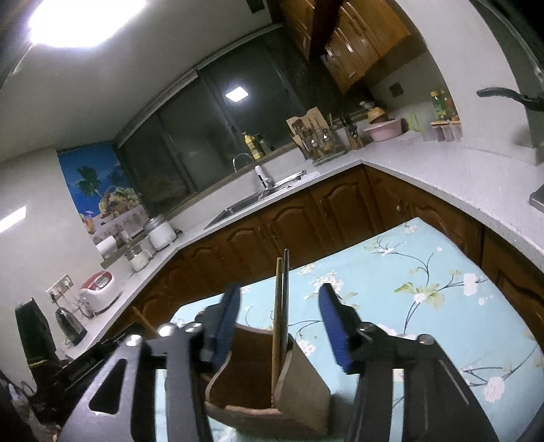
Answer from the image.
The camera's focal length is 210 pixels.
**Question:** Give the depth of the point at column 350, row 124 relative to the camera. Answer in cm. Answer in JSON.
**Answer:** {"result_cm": 131.3}

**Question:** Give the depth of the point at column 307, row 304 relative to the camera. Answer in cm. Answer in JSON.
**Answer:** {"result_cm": 35.4}

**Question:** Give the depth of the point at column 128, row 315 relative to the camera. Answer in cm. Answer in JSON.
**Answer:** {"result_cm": 84.4}

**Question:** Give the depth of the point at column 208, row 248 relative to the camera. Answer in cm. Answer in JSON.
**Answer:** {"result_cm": 136.6}

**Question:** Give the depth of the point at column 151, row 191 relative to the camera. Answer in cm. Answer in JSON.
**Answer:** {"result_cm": 199.2}

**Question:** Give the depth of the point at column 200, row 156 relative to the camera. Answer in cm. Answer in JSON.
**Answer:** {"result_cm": 184.4}

